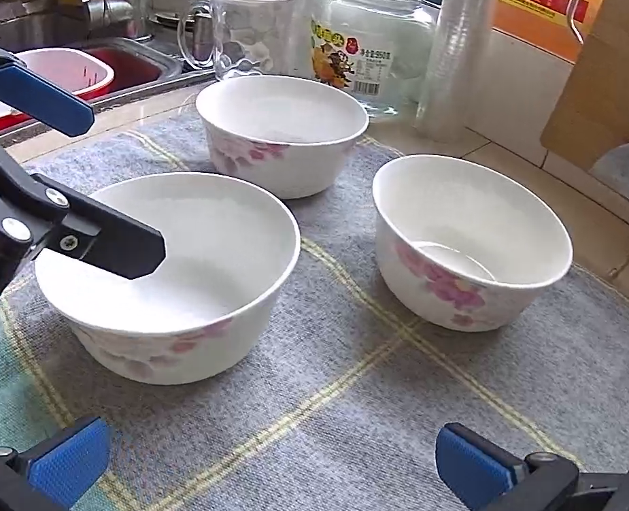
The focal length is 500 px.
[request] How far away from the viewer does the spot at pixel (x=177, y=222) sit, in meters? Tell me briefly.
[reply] The distance between the lens and the spot at pixel (x=177, y=222) is 0.240 m.
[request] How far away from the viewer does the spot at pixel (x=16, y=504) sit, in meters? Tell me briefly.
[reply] The distance between the lens and the spot at pixel (x=16, y=504) is 0.061 m.
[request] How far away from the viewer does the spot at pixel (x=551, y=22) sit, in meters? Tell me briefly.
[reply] The distance between the lens and the spot at pixel (x=551, y=22) is 0.386 m.
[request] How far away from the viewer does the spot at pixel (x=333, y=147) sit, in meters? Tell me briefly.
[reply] The distance between the lens and the spot at pixel (x=333, y=147) is 0.286 m.
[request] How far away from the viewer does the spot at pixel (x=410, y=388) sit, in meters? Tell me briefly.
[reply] The distance between the lens and the spot at pixel (x=410, y=388) is 0.224 m.
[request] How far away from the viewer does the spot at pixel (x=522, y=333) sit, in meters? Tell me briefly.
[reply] The distance between the lens and the spot at pixel (x=522, y=333) is 0.266 m.
